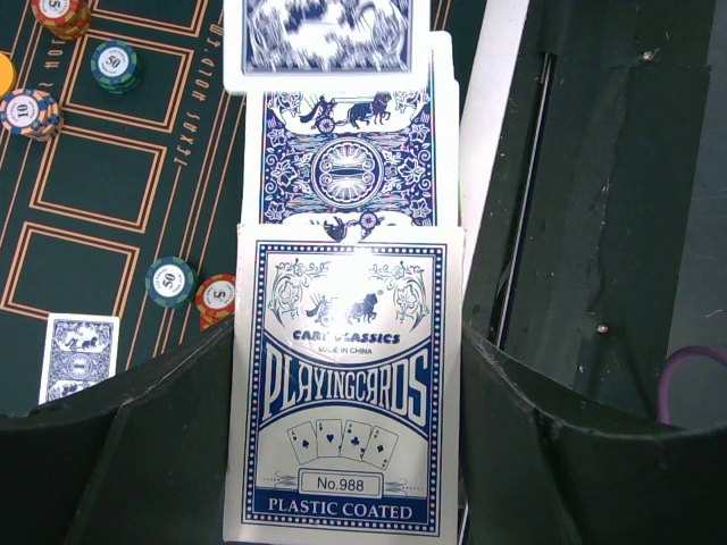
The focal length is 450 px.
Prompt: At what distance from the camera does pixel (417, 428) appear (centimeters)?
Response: 12.1 cm

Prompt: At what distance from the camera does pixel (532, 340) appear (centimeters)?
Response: 37.1 cm

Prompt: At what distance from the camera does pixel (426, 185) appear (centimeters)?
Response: 13.0 cm

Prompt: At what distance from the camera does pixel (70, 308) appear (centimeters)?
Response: 38.2 cm

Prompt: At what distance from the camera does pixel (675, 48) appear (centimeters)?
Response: 39.0 cm

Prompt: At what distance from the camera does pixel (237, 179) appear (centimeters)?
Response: 38.7 cm

